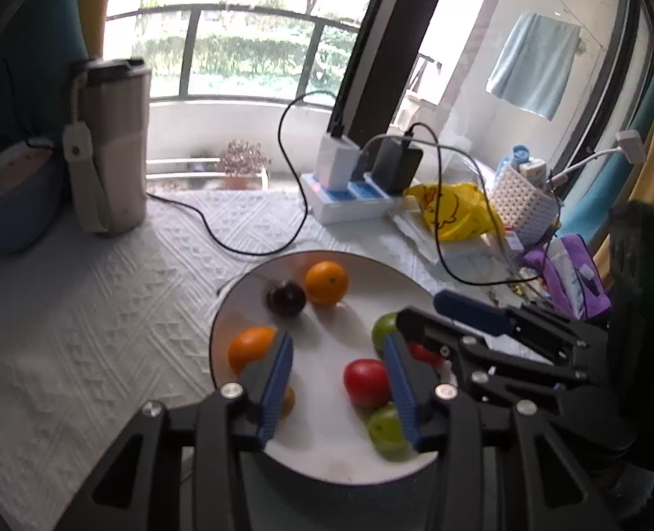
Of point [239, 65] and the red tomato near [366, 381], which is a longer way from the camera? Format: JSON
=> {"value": "point [239, 65]"}
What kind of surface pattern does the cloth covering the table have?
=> The cloth has a raised, textured geometric pattern.
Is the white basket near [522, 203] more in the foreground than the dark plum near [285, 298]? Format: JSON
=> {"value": false}
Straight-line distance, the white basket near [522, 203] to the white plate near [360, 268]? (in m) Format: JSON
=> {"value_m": 0.289}
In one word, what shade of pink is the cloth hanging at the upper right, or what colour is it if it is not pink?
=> Blue.
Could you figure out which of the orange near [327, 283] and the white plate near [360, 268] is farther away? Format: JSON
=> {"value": "white plate"}
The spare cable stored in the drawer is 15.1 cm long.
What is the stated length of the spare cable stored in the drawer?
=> 15.1 cm.
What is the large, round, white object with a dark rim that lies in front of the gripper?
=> It is a plate.
